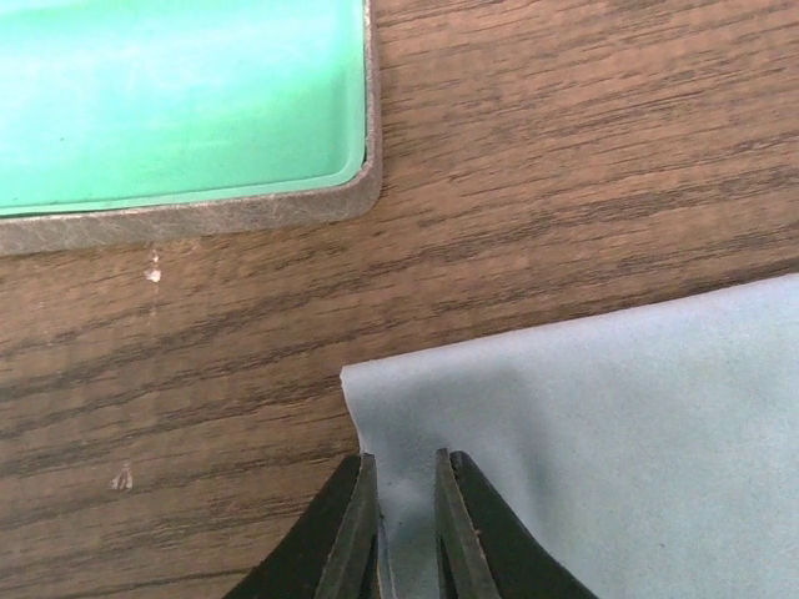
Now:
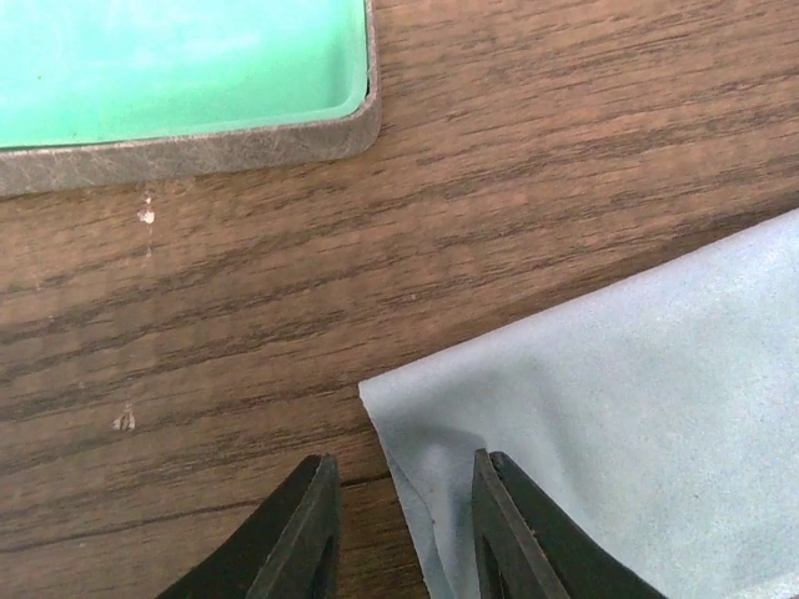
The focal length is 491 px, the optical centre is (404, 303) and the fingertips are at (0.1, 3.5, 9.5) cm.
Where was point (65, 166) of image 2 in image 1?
[76, 230]
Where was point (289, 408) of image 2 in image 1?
[282, 474]
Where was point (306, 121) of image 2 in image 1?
[303, 189]
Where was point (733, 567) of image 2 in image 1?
out of view
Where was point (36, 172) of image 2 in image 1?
[50, 235]
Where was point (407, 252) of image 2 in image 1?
[405, 317]
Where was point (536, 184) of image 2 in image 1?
[538, 247]
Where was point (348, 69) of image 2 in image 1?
[348, 135]
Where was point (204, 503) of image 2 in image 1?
[194, 569]
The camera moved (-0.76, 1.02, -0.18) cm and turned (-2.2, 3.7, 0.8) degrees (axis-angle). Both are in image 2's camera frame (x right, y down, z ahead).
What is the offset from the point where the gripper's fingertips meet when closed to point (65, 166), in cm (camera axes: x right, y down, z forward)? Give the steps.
Match in image 1: (76, 230)
Lens distortion: small
Without the rotation = (76, 230) rotated by (2.2, -3.7, -0.8) degrees = (24, 212)
Disparity in y = 212 − 166 = 46 px
Pixels from centre = 212 − 303 = -91 px
Depth = (focal length × move down − pixels from centre × move ahead) / disparity = (491 × 1.02 − (-91) × (-0.18)) / 46 = (500.82 − 16.38) / 46 = 484.44 / 46 = 10.5 cm
Right of the camera ≈ -7.4 cm
Down from the camera ≈ -3.0 cm
Offset = (right, down, depth) − fingertips = (-7.4, -3.0, 10.5) − (0.1, 3.5, 9.5) = (-7.5, -6.5, 1.0) cm
Would closing now pinch that exact spot? no
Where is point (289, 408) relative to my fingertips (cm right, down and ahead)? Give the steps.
Match in image 1: (282, 474)
Lens distortion: small
Without the rotation = (282, 474) rotated by (2.2, -3.7, -0.8) degrees = (252, 458)
Disparity in y = 458 − 408 = 50 px
Pixels from centre = 458 − 303 = 155 px
Depth = (focal length × move down − pixels from centre × move ahead) / disparity = (491 × 1.02 − 155 × (-0.18)) / 50 = (500.82 − (-27.9)) / 50 = 528.72 / 50 = 10.6 cm
Right of the camera = (x − centre x) × depth / focal length = (289 − 404) × 10.6 / 491 = -2.5 cm
Down from the camera = (y − centre y) × depth / focal length = (408 − 303) × 10.6 / 491 = 2.3 cm
Offset = (right, down, depth) − fingertips = (-2.5, 2.3, 10.6) − (0.1, 3.5, 9.5) = (-2.6, -1.2, 1.1) cm
Would closing now pinch that exact spot? maybe
